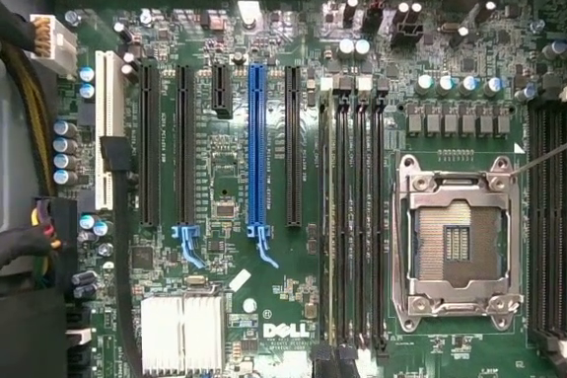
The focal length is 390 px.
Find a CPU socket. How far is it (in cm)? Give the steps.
Position in the image: (455, 244)
Edge pixels: (454, 172), (457, 316)
Span in the image = √((457 - 454)² + (316 - 172)²) = 144 px
Real span ≈ 8.3 cm
Distance = focal length × real span / span in the image = 390 × 8.3 / 144 = 22.5 cm
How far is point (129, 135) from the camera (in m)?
0.223
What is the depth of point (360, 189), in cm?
22.5
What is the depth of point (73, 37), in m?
0.216
